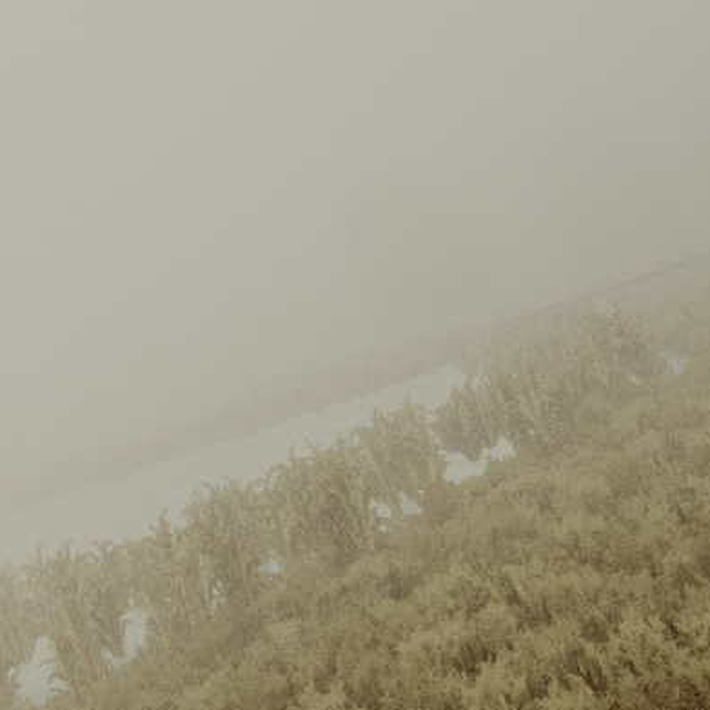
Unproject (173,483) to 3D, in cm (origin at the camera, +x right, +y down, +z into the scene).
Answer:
(-894, 620, 2852)

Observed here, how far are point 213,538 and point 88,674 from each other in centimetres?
240

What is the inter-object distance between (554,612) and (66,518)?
28.8 meters

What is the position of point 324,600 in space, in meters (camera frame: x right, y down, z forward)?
(-0.46, 3.36, 8.41)

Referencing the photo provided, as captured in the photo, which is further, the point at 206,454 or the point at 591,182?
the point at 591,182

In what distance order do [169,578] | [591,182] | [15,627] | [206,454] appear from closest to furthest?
[169,578] < [15,627] < [206,454] < [591,182]

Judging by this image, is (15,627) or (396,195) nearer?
(15,627)

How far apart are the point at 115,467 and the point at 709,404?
31693 mm

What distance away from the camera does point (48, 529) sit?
27889 mm

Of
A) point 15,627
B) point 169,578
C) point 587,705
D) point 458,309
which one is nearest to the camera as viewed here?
point 587,705

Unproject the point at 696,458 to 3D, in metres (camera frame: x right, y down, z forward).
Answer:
(4.71, 1.39, 8.61)

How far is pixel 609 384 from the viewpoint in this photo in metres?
13.4

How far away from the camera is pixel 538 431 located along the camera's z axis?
11.9 metres

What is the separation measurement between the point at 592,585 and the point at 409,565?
2.71 m

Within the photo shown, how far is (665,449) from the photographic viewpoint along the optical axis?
380 inches

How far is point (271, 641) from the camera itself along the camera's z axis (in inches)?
305

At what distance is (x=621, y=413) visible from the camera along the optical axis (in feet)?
39.1

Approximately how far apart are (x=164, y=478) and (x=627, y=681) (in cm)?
2926

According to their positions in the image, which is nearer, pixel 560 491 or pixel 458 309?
pixel 560 491

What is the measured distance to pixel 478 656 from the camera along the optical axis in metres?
6.54
